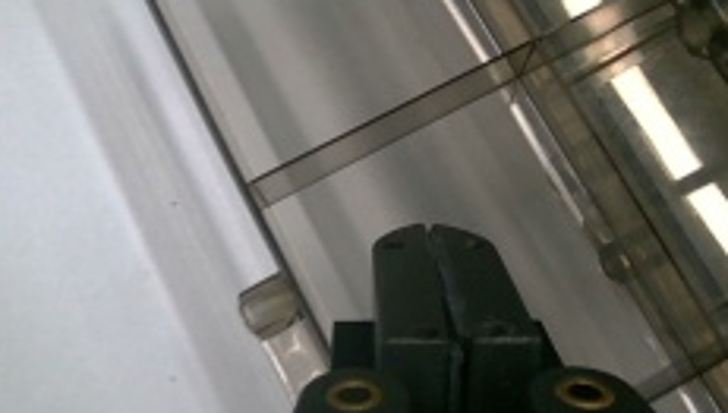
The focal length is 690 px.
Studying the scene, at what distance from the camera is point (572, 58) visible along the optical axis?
0.16 metres

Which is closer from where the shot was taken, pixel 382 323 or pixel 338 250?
pixel 382 323

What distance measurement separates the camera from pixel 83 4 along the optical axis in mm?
198

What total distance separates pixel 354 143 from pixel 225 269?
0.160 feet

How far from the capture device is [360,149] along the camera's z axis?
189 millimetres

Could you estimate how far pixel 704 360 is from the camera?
0.545 feet

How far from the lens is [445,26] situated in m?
0.20

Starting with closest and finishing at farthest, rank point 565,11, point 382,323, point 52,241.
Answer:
point 382,323 → point 565,11 → point 52,241

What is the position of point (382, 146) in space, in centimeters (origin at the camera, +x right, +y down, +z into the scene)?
(0.5, -1.6, 19.0)

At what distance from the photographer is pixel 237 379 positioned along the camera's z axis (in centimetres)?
17.1

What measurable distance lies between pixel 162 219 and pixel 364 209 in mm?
53

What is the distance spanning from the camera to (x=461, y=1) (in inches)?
7.76

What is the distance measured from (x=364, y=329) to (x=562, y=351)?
0.335 ft

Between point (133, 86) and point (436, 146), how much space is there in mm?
85

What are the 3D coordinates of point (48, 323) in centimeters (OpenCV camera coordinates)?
(-8.0, 3.0, 17.3)

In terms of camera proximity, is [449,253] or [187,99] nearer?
[449,253]

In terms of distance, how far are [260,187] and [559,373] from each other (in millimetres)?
125

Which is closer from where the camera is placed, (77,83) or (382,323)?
(382,323)

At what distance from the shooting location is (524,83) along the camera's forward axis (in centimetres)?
18.4

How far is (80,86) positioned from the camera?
0.19 m

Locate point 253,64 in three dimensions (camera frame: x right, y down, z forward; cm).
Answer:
(-3.1, -4.0, 19.5)

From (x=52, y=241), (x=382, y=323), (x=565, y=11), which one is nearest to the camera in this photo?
(x=382, y=323)

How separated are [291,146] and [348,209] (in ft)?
0.08
